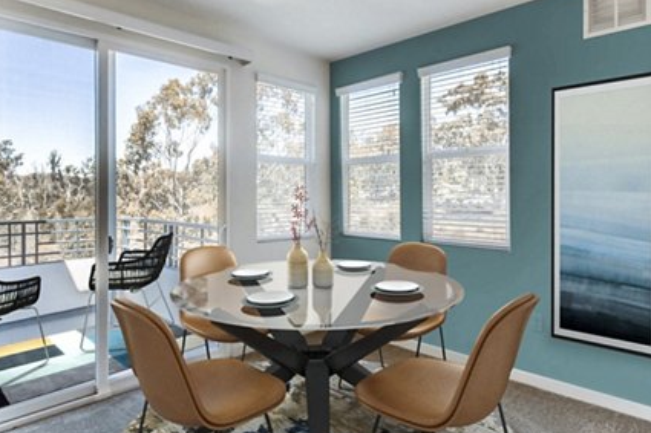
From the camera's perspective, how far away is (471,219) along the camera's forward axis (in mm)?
3496

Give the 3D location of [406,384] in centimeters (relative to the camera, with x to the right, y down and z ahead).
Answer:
(34, 72, 192)

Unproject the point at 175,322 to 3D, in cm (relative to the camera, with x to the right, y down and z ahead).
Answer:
(-116, 81, 329)

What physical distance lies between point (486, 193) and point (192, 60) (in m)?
2.51

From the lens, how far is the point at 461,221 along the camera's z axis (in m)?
3.56

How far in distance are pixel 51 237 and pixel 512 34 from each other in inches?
136

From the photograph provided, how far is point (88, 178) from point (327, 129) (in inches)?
95.4

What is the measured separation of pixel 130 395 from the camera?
113 inches

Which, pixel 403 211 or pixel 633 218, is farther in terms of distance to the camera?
pixel 403 211

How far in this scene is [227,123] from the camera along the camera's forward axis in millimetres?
3506

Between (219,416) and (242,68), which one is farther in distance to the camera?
(242,68)

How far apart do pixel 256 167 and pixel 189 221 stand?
0.80 metres

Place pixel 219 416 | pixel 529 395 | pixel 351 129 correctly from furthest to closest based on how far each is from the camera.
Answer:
pixel 351 129, pixel 529 395, pixel 219 416

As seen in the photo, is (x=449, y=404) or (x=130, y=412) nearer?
(x=449, y=404)

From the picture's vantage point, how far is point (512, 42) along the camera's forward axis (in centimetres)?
317

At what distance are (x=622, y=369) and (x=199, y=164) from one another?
126 inches

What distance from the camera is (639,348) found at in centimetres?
274

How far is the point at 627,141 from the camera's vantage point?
271 centimetres

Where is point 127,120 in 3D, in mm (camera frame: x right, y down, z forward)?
(-1379, -674, 2890)

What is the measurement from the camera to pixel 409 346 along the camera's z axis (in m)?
3.85

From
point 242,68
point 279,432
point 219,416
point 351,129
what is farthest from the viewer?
point 351,129

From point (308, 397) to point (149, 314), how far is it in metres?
0.79

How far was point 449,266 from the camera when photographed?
3616mm
